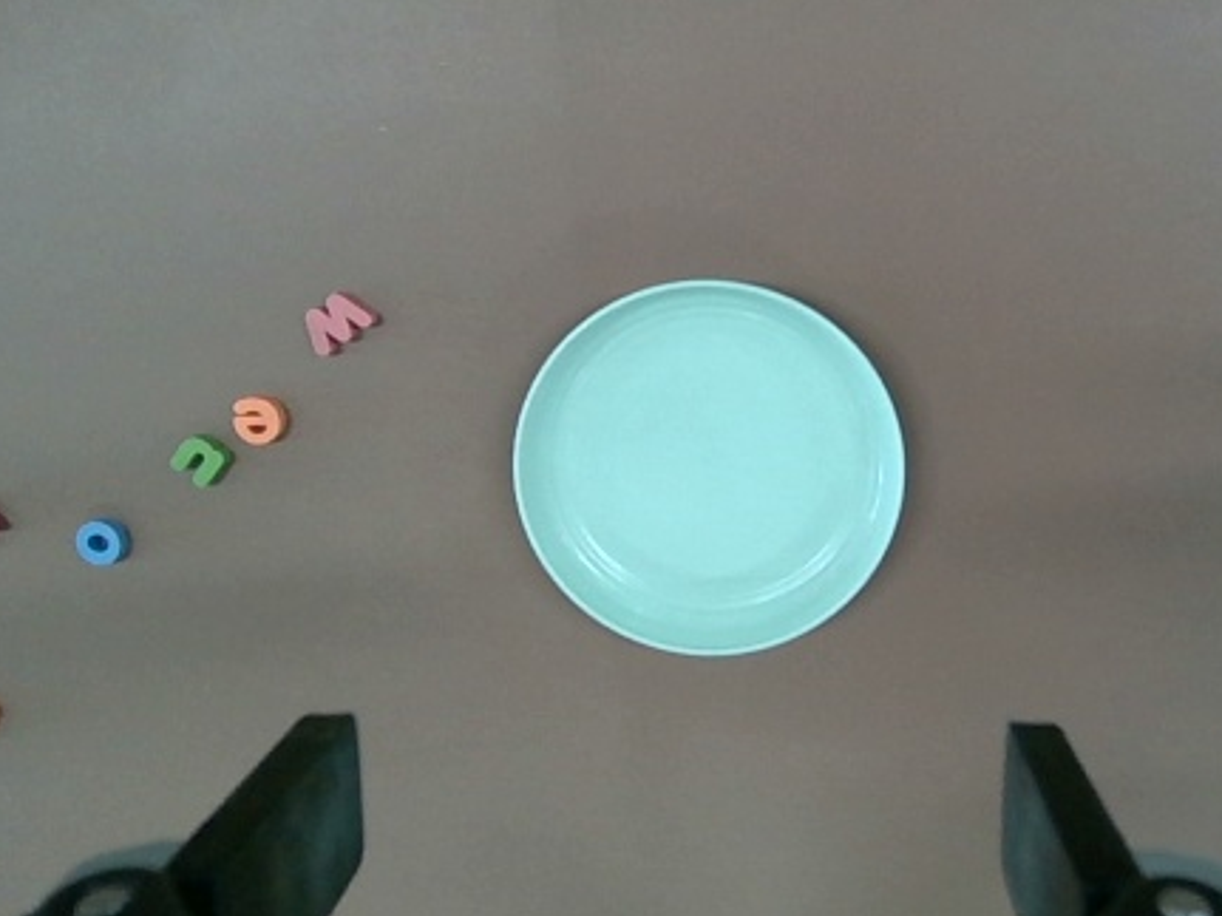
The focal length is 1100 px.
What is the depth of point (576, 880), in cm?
62.8
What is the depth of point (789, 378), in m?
0.565
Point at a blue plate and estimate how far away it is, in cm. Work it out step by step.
Pixel: (710, 463)
Edge pixels: (514, 467), (903, 467)
Apparent size = 903 - 514 = 389 px
True size ≈ 19.7 cm
Distance = focal length * true size / apparent size = 1100 * 19.7 / 389 = 55.7 cm
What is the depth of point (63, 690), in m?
0.617
